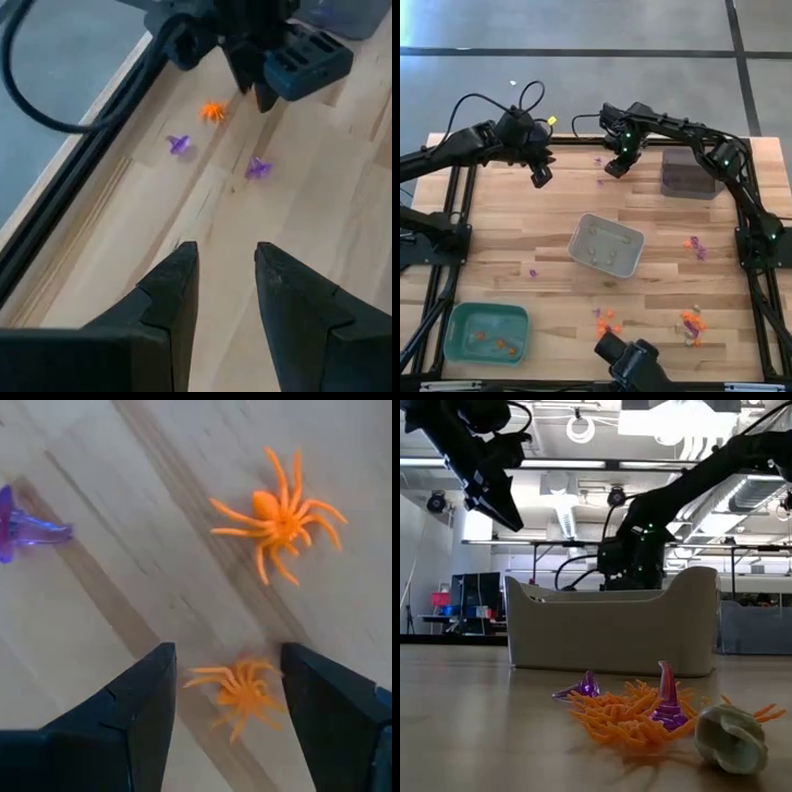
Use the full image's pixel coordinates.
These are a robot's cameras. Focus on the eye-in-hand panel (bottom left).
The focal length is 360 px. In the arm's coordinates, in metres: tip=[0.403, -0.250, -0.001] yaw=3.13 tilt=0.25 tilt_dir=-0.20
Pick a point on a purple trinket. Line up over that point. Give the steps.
Purple trinket: at (17, 528)
Where the gripper would land: (238, 649)
Error right in the picture ≈ -0.072 m
Error up in the picture ≈ 0.037 m
Picture right, in the arm's axes = (cos(yaw), sin(yaw)) = (cos(3.13), sin(3.13)) = (-1.000, 0.012)
Picture up, in the arm's axes = (-sin(yaw), cos(yaw)) = (-0.012, -1.000)
Move = error right × picture right + error up × picture up = -0.072 × (-1.000, 0.012) + 0.037 × (-0.012, -1.000) = (0.072, -0.038) m
Goal = tip + move = (0.403, -0.250) + (0.072, -0.038) = (0.475, -0.288) m
Distance to move = √(0.072² + (-0.038)²) = 0.081 m
Lined up already (within 0.02 m)? 0.081 ≥ 0.02, so no
